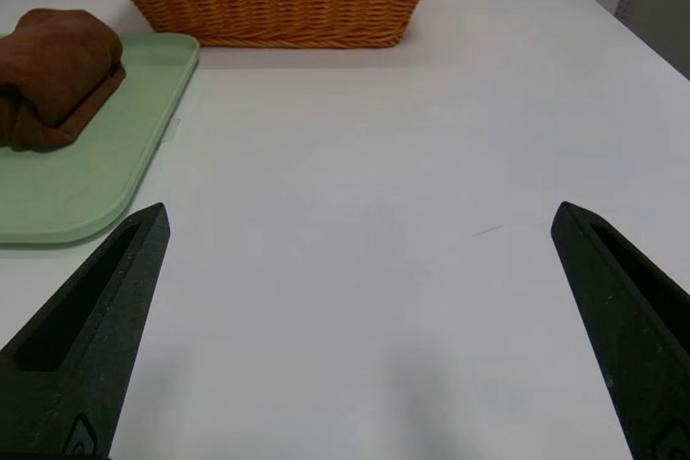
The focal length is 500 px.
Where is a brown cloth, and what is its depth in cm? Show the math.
Location: (25, 92)
Edge pixels: (2, 37), (72, 141)
Apparent size = sqrt((72 - 2)^2 + (141 - 37)^2) = 125 px
Actual size ≈ 7.7 cm
Distance = focal length * actual size / apparent size = 500 * 7.7 / 125 = 30.8 cm
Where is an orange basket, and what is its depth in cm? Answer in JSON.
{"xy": [245, 3], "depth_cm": 41.4}
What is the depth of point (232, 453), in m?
0.179
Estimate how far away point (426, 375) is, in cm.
20.2
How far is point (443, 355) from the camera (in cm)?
20.9
